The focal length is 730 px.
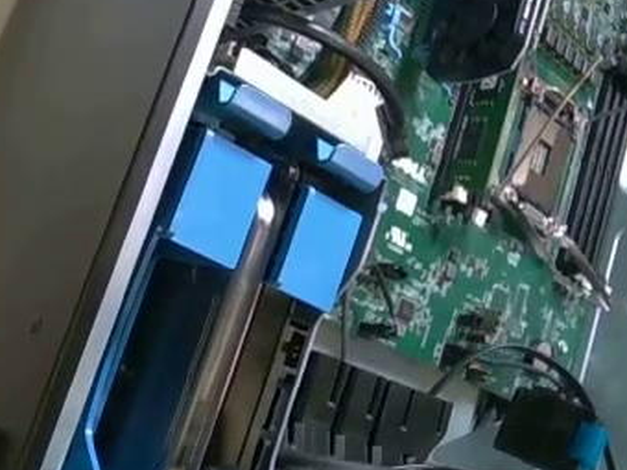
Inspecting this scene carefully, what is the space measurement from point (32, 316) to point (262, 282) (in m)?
0.055

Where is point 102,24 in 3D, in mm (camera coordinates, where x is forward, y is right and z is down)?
(178, -54, -54)

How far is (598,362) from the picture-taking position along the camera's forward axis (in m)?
0.502

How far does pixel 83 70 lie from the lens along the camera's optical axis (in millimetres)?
177

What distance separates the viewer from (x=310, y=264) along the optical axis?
0.584 feet

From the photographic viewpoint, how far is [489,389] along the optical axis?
0.453 metres

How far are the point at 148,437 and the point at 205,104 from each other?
0.080 metres

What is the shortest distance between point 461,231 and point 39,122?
28.6 centimetres

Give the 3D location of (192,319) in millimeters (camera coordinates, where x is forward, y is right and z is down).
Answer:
(176, -30, 21)

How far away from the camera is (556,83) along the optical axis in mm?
478

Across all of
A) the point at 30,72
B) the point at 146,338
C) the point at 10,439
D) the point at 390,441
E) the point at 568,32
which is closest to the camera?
the point at 10,439

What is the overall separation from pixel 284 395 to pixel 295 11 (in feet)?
0.431

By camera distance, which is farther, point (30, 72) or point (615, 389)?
point (615, 389)

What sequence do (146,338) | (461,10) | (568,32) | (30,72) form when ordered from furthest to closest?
(568,32) → (461,10) → (30,72) → (146,338)

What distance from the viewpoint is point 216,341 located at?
0.563 ft

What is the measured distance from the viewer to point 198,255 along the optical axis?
161 mm

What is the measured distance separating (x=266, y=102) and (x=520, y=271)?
339 mm

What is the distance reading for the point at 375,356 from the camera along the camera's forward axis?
1.323 feet

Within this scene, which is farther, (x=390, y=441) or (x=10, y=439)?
(x=390, y=441)

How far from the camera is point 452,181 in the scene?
405 mm

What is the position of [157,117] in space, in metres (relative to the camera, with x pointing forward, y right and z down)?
(0.136, -0.030, -0.023)

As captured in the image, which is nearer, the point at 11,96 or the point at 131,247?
the point at 131,247

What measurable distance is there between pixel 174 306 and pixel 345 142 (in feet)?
0.195
